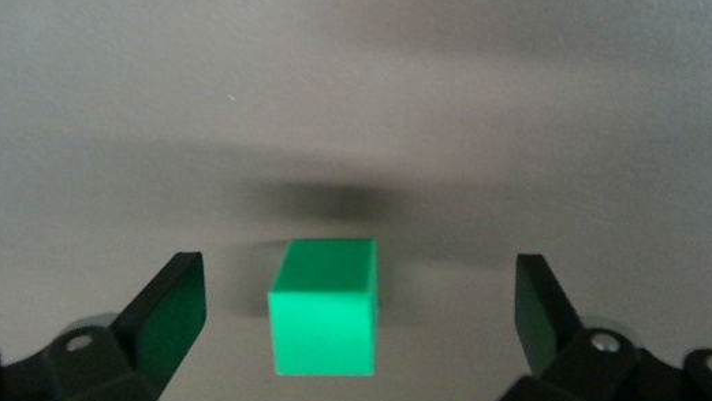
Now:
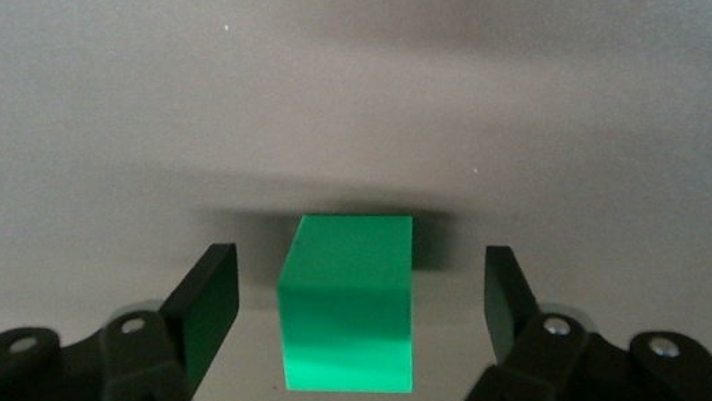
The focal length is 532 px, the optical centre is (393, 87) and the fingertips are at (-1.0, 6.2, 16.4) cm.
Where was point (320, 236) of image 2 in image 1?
[304, 258]
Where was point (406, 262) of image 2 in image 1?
[369, 279]
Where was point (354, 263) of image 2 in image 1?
[329, 279]
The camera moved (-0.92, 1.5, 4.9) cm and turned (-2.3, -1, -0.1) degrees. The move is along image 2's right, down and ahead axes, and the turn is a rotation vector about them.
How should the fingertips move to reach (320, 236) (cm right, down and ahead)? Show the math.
In image 1: (304, 258)
Lens distortion: small
Without the rotation = (304, 258) rotated by (2.3, 1, 0.1) degrees = (314, 234)
Shift in x = 314 - 320 = -6 px, too small to triangulate
Estimated depth: about 15.7 cm
Right of the camera = (x - centre x) * depth / focal length = (320 - 393) * 15.7 / 532 = -2.2 cm
Down from the camera = (y - centre y) * depth / focal length = (236 - 87) * 15.7 / 532 = 4.4 cm
Offset = (right, down, depth) - fingertips = (-2.2, 4.4, 15.7) - (-1.0, 6.2, 16.4) = (-1.2, -1.8, -0.7) cm
Between the fingers? no
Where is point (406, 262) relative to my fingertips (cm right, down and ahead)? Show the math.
In image 1: (369, 279)
Lens distortion: small
Without the rotation = (369, 279) rotated by (2.3, 1, 0.1) degrees = (378, 255)
Shift in x = 378 - 406 = -28 px
Pixels from centre = 378 - 393 = -15 px
Depth = (focal length * move right - pixels from centre * move ahead) / shift = (532 * (-0.92) - (-15) * 4.9) / (-28) = (-489.44 - (-73.5)) / (-28) = -415.94 / (-28) = 14.9 cm
Right of the camera = (x - centre x) * depth / focal length = (406 - 393) * 14.9 / 532 = 0.4 cm
Down from the camera = (y - centre y) * depth / focal length = (262 - 87) * 14.9 / 532 = 4.9 cm
Offset = (right, down, depth) - fingertips = (0.4, 4.9, 14.9) - (-1.0, 6.2, 16.4) = (1.4, -1.3, -1.5) cm
Between the fingers? maybe
